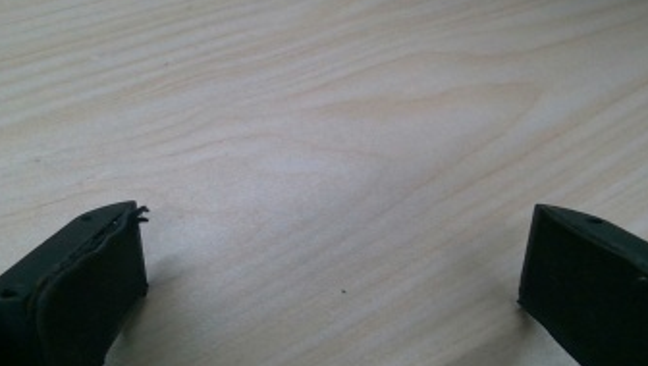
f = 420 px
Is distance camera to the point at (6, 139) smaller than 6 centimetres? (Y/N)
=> N
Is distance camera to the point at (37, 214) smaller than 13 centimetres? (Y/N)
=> Y
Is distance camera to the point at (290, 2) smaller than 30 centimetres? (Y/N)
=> Y
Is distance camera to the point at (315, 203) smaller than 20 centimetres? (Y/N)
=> Y
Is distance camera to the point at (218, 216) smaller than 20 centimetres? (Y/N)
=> Y
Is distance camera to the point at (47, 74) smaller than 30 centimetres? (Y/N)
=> Y
